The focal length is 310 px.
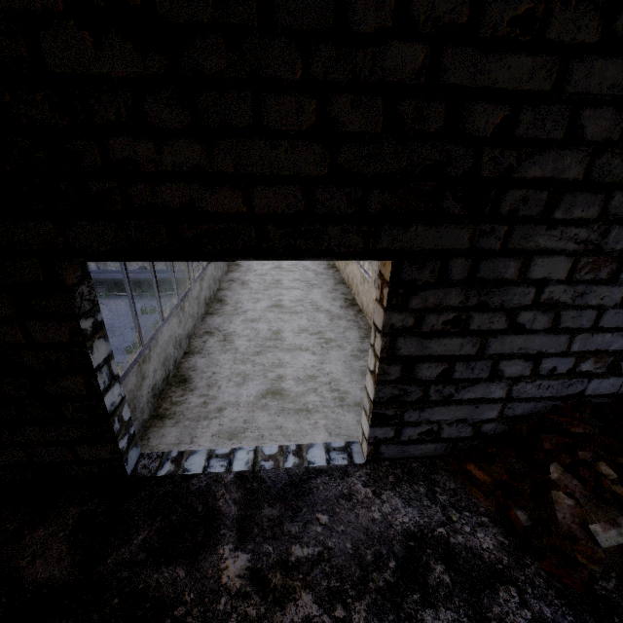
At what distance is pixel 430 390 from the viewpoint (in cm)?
299

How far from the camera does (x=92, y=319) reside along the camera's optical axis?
256 centimetres

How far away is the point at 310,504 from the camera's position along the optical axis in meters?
2.89

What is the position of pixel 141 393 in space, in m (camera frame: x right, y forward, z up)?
(-1.99, 3.66, -0.97)

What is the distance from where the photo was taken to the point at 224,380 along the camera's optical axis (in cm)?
458

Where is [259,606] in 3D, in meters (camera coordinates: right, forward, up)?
(-0.37, 2.21, -2.10)

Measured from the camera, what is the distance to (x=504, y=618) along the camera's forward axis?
2182mm

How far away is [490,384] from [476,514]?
118 cm

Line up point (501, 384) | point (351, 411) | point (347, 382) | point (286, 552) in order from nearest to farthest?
point (286, 552) < point (501, 384) < point (351, 411) < point (347, 382)

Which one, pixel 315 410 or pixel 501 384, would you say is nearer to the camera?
pixel 501 384

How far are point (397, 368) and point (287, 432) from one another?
1.64m

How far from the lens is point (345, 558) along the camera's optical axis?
2500 millimetres

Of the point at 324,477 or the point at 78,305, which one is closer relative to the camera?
the point at 78,305

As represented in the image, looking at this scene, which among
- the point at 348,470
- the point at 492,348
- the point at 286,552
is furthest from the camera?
the point at 348,470

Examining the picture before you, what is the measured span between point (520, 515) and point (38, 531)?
414 centimetres

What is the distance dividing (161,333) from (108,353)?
1.51m

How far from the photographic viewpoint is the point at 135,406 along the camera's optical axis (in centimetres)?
351

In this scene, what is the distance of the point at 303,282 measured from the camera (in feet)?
28.1

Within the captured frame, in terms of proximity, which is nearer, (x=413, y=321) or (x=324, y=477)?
(x=413, y=321)

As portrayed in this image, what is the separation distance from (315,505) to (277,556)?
0.52m

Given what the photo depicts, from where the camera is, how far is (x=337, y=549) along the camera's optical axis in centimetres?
256

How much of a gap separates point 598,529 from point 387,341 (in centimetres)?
229

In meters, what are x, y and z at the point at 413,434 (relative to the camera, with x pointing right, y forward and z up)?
(1.05, 3.21, -1.27)
